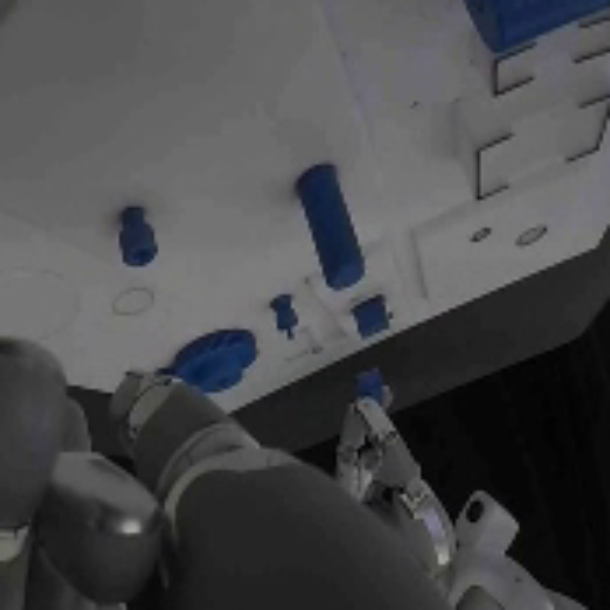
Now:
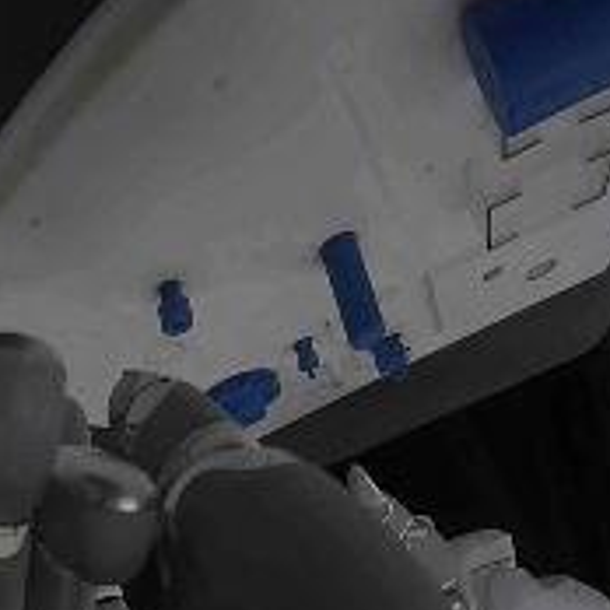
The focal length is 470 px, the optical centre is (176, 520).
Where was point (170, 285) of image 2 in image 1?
[132, 212]
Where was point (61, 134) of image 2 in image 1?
[6, 25]
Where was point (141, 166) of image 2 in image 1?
[96, 66]
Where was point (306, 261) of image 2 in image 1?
[282, 195]
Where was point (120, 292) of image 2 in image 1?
[79, 218]
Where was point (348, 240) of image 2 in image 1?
[327, 172]
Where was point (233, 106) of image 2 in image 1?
[195, 0]
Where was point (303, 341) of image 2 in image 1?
[281, 299]
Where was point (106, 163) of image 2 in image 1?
[57, 60]
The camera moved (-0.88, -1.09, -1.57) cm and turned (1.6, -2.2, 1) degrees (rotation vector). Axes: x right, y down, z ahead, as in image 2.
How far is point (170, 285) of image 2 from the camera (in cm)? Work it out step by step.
Match in image 1: (132, 212)
Lens distortion: too large to triangulate
Depth by eye ≈ 17.0 cm
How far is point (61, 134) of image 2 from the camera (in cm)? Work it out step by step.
Match in image 1: (6, 25)
Lens distortion: too large to triangulate
Depth by eye ≈ 10.0 cm
